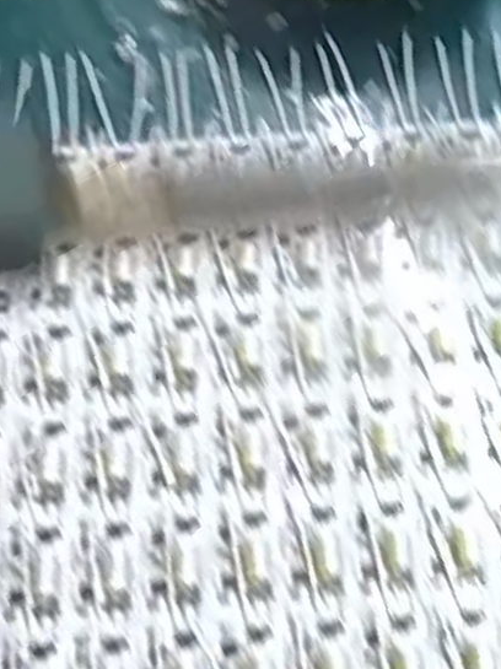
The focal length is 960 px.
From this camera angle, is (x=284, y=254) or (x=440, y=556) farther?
(x=284, y=254)

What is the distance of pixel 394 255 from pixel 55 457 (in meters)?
0.136

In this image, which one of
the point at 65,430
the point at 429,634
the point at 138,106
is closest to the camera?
the point at 429,634

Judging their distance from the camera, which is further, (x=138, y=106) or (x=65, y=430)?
(x=138, y=106)

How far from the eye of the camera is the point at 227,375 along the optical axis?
34.0 cm

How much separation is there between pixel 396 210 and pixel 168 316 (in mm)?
91

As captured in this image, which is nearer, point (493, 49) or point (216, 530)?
point (216, 530)

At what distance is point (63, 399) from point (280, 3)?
0.591 feet

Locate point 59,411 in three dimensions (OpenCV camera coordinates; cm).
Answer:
(-6.5, 2.6, 34.3)

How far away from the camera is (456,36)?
1.239 ft

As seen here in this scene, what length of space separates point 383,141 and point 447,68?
39 mm

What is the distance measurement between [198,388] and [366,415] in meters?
0.059

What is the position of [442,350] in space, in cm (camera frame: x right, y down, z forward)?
(6.7, 0.5, 33.1)

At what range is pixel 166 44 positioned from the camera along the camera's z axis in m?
0.384

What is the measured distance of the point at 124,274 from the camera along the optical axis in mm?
351

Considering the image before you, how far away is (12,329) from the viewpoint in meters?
0.353

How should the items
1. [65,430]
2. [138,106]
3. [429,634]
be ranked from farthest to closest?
[138,106]
[65,430]
[429,634]

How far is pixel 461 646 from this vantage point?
308 mm

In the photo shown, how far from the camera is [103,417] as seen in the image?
0.341 m

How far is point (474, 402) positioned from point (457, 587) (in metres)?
0.061

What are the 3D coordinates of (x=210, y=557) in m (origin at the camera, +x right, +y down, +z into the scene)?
(-0.012, 0.071, 0.322)

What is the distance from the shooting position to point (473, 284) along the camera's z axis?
0.342 m

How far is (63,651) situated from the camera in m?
0.318
